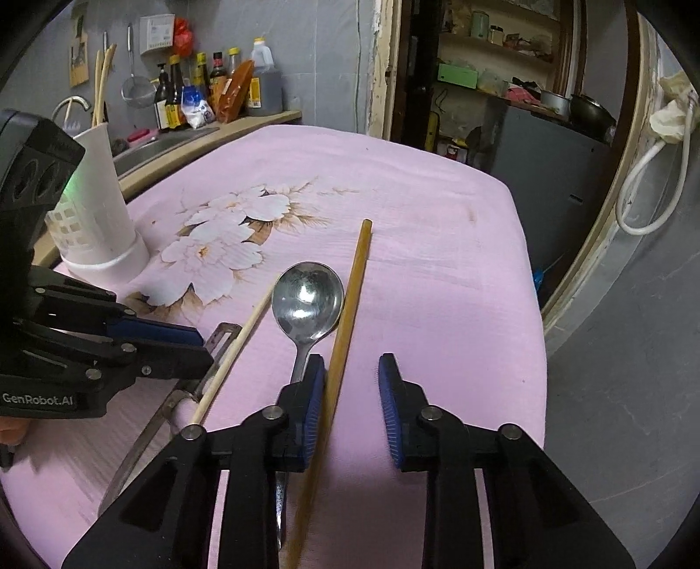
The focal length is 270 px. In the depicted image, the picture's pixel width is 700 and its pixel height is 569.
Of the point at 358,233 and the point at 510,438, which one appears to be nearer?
the point at 510,438

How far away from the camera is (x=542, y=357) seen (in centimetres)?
13.2

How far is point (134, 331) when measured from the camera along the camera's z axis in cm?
10.4

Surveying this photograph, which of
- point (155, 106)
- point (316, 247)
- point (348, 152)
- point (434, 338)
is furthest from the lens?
point (155, 106)

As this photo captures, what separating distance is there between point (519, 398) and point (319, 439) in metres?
0.106

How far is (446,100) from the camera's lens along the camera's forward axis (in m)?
1.401

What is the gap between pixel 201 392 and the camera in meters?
0.120

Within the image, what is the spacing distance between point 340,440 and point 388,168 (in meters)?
0.310

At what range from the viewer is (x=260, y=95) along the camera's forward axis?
561 mm

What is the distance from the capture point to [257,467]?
5.4 cm

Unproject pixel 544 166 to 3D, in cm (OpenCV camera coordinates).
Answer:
(74.1, -47.6, 72.9)

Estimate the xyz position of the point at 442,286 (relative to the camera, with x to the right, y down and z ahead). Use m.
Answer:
(0.063, -0.004, 0.170)

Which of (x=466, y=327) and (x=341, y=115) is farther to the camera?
(x=341, y=115)

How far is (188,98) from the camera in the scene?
0.538 meters

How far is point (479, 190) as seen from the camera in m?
0.296

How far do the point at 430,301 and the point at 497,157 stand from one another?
96.2 centimetres

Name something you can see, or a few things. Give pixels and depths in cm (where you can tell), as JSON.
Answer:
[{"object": "pink flowered tablecloth", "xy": [437, 218], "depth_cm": 23.5}, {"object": "darker brown chopstick", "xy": [357, 272], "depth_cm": 17.2}, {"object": "tall white plastic utensil holder", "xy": [94, 197]}]

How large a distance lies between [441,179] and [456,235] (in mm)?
133
